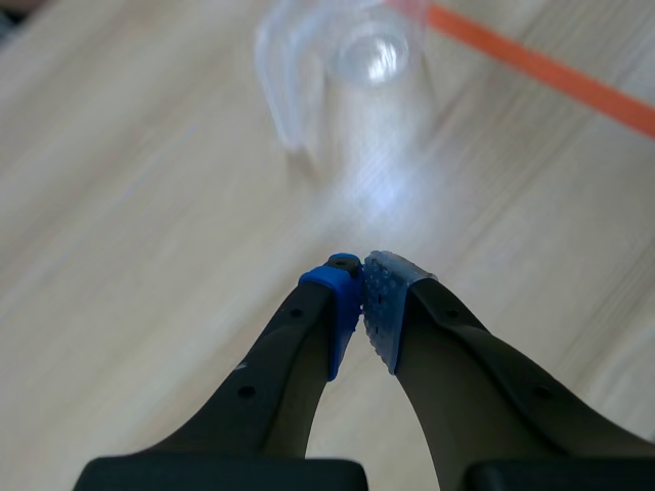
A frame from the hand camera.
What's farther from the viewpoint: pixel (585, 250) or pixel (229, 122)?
Pixel (229, 122)
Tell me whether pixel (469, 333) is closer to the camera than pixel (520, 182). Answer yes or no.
Yes
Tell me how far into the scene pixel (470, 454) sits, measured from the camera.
77 mm
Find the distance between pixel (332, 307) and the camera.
104 mm
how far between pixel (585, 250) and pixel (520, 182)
55 mm
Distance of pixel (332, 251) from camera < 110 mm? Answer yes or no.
No
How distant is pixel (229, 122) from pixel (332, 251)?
135 mm
